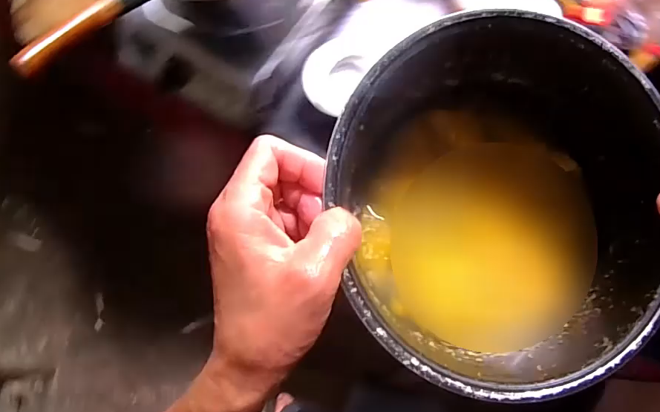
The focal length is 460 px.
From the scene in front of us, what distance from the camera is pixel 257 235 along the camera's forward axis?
207 mm

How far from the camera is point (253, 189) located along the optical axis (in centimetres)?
21.4

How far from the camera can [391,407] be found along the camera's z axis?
891 mm

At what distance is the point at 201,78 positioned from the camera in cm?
63.0

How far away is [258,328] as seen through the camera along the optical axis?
199 millimetres

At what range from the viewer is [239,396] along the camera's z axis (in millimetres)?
211

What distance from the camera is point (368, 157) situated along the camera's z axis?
36.2cm
